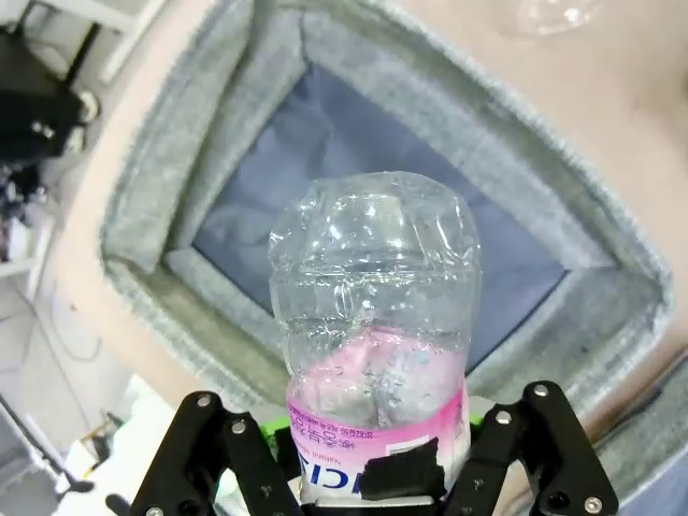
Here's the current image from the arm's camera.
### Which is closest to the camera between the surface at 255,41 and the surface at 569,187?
The surface at 569,187

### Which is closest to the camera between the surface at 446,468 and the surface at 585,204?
The surface at 446,468

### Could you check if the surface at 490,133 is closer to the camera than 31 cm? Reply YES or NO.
YES

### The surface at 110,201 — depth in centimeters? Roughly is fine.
21 cm

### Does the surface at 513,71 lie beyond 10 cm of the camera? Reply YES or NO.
YES

